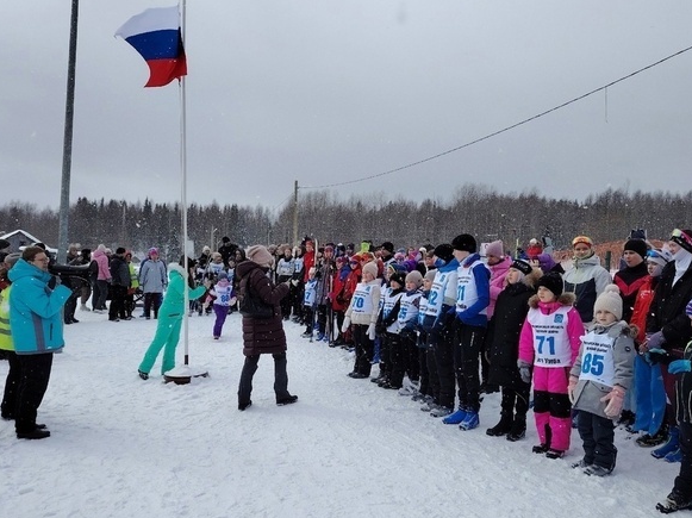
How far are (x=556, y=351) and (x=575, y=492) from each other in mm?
1343

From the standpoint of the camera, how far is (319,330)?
13.2 m

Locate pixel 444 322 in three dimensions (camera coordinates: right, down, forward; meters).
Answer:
(1.21, 0.78, 6.77)

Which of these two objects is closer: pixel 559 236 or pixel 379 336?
pixel 379 336

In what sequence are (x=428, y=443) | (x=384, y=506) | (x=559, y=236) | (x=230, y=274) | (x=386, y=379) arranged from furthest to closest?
1. (x=559, y=236)
2. (x=230, y=274)
3. (x=386, y=379)
4. (x=428, y=443)
5. (x=384, y=506)

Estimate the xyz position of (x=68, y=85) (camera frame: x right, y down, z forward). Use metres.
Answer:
(-6.01, -3.76, 12.13)

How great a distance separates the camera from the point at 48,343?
552 cm

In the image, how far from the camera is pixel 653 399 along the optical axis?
5.80 meters

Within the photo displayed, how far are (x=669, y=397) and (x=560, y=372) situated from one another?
3.70 ft

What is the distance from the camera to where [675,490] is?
415cm

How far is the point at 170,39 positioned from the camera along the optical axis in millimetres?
8455

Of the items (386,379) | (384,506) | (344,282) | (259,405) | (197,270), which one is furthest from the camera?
(197,270)

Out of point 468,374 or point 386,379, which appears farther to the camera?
point 386,379

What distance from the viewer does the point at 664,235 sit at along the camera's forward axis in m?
72.1

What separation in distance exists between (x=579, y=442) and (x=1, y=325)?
22.8 ft

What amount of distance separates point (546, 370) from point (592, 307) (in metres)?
1.69

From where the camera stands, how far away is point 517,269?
610 cm

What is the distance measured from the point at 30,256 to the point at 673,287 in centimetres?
643

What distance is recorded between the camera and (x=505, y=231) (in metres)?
78.3

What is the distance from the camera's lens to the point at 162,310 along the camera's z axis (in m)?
8.38

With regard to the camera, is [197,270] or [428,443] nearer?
[428,443]

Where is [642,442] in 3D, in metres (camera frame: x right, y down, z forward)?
(3.06, 1.90, 5.67)

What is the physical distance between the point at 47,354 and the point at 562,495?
496cm
